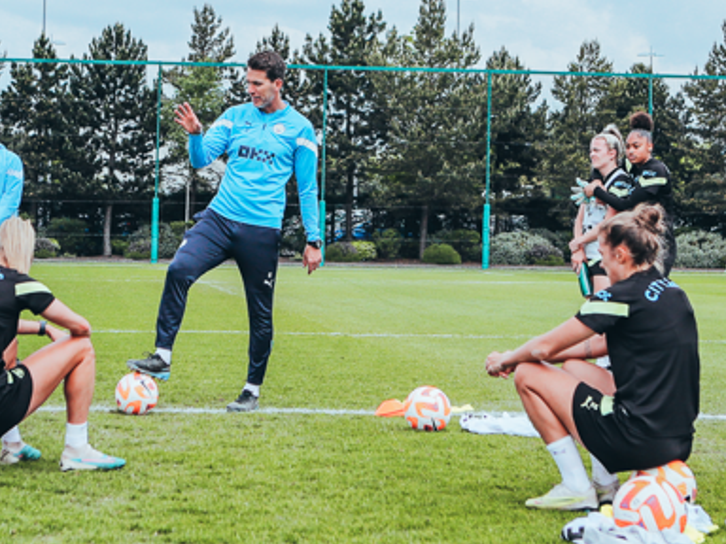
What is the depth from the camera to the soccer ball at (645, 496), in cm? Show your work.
Edge pixels: (612, 503), (686, 503)
True size across the line of sight: about 26.1 cm
Apparent size = 686 - 612 = 74 px
Focal length: about 1100 px
Depth = focal length * true size / apparent size = 1100 * 26.1 / 74 = 388.0 cm
